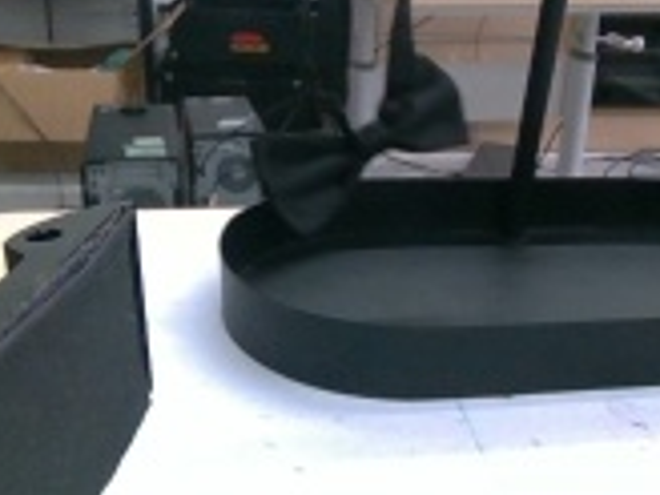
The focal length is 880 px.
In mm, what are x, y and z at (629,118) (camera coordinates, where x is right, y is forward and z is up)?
(997, 2816, 429)

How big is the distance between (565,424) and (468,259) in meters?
0.14

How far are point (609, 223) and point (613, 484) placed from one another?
0.22 metres

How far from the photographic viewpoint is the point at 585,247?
44.8 cm

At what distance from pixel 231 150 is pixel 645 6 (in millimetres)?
845

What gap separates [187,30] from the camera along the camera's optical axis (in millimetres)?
2748

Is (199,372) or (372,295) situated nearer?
(199,372)

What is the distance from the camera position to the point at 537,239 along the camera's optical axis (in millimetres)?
457

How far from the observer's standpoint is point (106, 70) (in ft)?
8.03

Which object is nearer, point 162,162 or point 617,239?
point 617,239

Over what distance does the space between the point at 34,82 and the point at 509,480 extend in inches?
91.77

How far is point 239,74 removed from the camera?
2800 mm

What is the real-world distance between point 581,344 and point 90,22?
2.95 m

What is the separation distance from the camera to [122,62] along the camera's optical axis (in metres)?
2.50

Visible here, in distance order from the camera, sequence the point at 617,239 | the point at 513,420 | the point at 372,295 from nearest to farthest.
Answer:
1. the point at 513,420
2. the point at 372,295
3. the point at 617,239

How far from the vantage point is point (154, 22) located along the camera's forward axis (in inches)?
113.31

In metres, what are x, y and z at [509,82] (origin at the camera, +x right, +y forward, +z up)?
(0.420, 2.001, 0.386)

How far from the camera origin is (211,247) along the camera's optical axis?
1.462 feet

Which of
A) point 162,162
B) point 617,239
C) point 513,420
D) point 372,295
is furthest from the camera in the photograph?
point 162,162

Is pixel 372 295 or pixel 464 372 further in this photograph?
pixel 372 295

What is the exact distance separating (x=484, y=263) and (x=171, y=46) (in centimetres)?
249.4

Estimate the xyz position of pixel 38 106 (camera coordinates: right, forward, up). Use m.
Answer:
(-0.779, 2.409, 0.382)

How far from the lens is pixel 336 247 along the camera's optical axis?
0.44 metres
